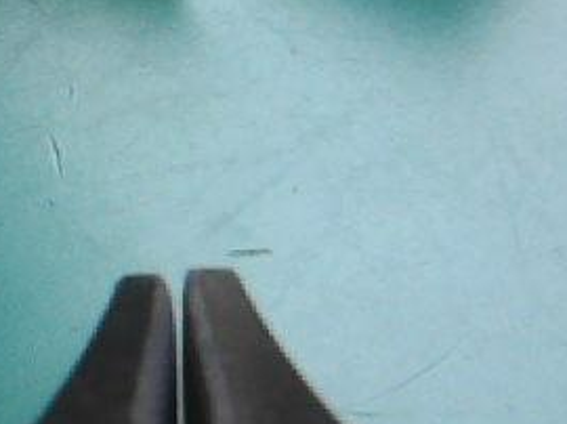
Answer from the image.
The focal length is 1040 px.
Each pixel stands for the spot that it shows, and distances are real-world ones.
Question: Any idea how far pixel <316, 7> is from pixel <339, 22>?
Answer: 7 millimeters

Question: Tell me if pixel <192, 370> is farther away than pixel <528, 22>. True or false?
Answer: false

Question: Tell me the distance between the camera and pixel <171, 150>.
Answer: 248 millimeters

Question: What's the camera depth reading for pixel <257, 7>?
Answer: 261 millimeters

